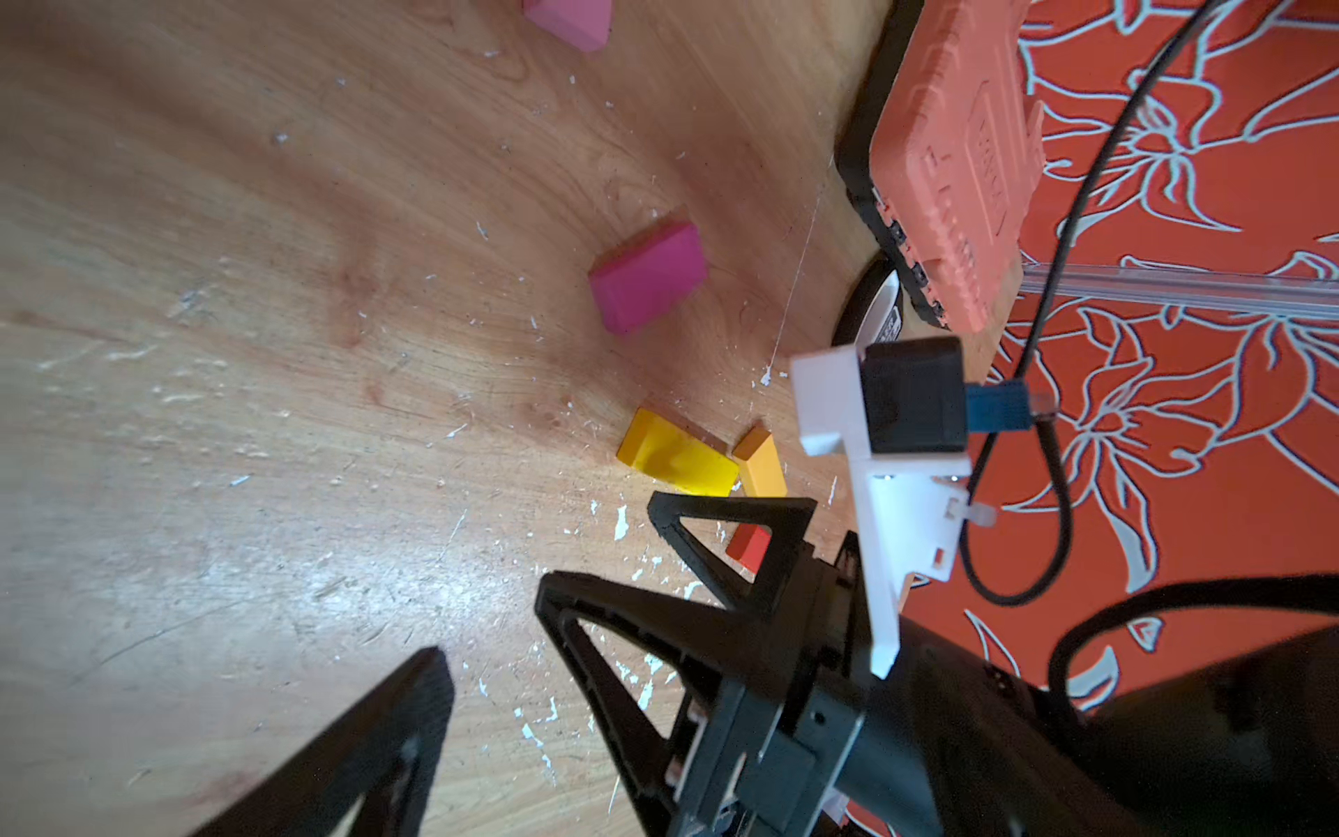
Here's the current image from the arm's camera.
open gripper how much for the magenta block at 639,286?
3.2 cm
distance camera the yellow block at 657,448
25.8 cm
